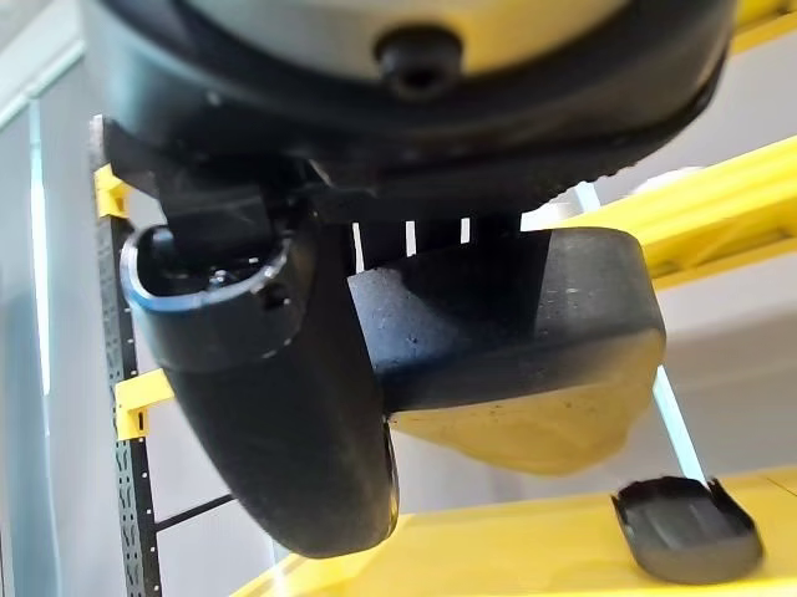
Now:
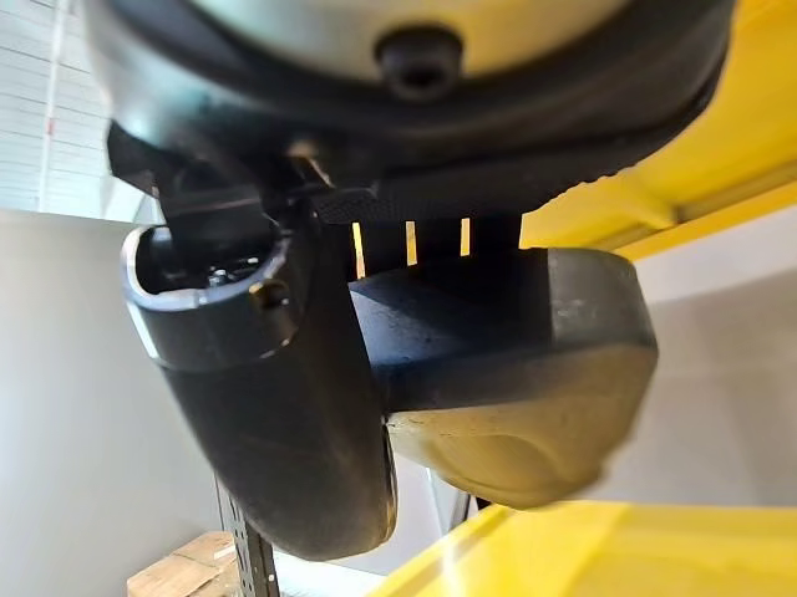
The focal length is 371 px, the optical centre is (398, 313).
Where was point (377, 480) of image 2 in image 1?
on the gripper
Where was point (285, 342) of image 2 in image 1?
on the gripper
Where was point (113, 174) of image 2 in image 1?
on the gripper
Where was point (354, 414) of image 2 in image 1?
on the gripper
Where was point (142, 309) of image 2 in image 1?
on the gripper
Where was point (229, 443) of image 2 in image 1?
on the gripper
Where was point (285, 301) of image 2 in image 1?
on the gripper
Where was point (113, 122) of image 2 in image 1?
on the gripper
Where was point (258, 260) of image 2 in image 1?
on the gripper
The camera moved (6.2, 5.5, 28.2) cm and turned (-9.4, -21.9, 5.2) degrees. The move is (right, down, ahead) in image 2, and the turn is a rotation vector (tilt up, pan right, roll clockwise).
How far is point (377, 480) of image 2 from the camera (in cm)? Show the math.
Match in image 1: it moves with the camera, so can't triangulate
Estimated depth ~ 7.6 cm
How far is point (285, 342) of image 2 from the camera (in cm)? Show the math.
Match in image 1: it moves with the camera, so can't triangulate
Estimated depth ~ 5.5 cm
